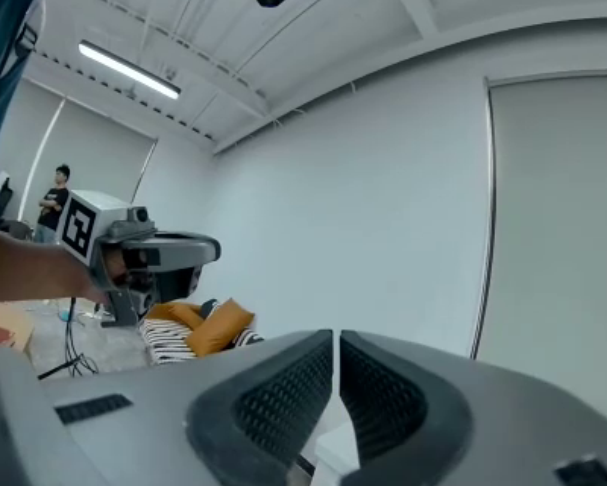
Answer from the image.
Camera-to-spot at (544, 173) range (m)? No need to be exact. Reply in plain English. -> Approximately 0.7 metres.
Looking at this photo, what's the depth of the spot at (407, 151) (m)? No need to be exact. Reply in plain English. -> It's about 1.1 metres away.
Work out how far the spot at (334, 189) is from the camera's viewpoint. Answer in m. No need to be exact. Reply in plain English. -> About 1.4 metres from the camera.
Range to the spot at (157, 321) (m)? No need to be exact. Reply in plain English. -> Maybe 1.9 metres.
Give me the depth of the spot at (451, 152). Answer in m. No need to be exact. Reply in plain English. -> Close to 0.9 metres.
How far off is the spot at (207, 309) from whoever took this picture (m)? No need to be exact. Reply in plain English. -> It's roughly 2.2 metres from the lens.
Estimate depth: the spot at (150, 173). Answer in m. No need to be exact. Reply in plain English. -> Depth: 3.2 metres.
